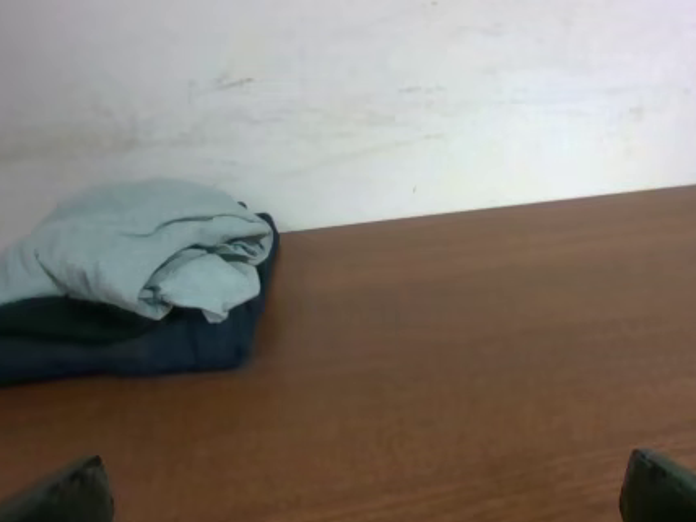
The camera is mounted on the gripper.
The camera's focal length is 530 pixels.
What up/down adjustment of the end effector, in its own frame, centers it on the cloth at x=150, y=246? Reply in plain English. The gripper should go 6.1 cm down.
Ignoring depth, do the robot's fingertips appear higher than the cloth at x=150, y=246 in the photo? No.
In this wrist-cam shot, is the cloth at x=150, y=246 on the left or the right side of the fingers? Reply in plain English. Looks like left.
